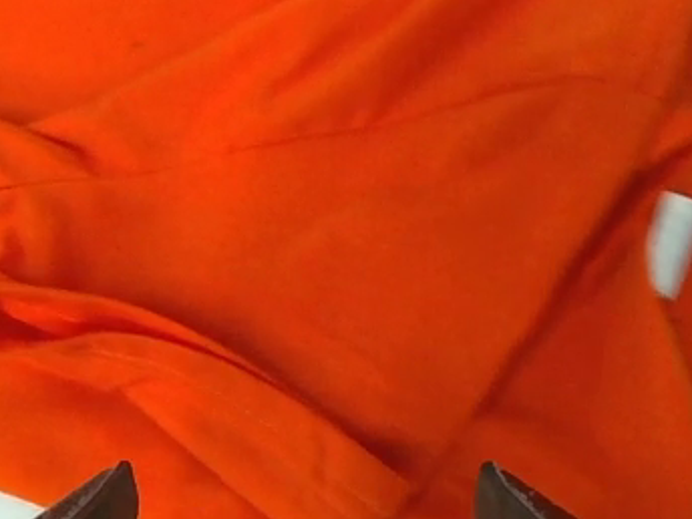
which direction should the gripper slide sideways so it gets farther from the small white label at pixel (676, 226)?
(1) left
(2) right
(1) left
From the camera's view, does the orange cloth at pixel (33, 218) sit to the right or to the left of the small white label at pixel (676, 226)?
(1) right
(2) left
(2) left
Along the gripper's pointing axis, does a displacement of 7 in leave the fingertips short of the plane level with the small white label at pixel (676, 226)?
(1) No
(2) Yes
(1) No
